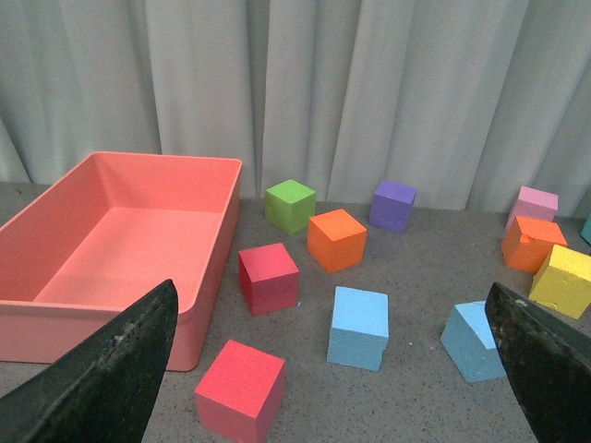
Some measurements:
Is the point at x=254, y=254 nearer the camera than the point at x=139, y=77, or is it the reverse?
the point at x=254, y=254
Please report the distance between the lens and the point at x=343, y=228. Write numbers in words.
five hundred twenty-five millimetres
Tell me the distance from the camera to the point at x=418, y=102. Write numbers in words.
six hundred nine millimetres
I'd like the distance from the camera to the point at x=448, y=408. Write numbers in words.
three hundred seventy millimetres
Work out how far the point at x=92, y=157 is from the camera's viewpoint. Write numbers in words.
five hundred ninety-one millimetres
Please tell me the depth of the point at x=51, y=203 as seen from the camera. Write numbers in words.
four hundred ninety-two millimetres
